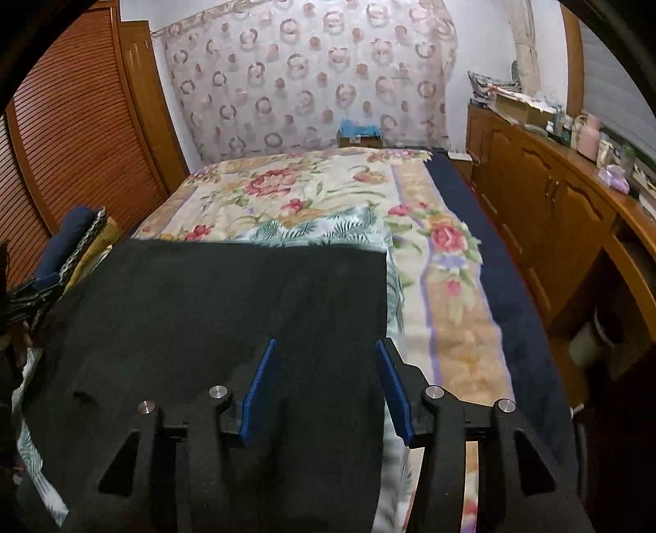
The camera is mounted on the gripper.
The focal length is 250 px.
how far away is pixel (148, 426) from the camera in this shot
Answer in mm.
53

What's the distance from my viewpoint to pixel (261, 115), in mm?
1739

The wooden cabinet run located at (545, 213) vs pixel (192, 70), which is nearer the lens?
wooden cabinet run located at (545, 213)

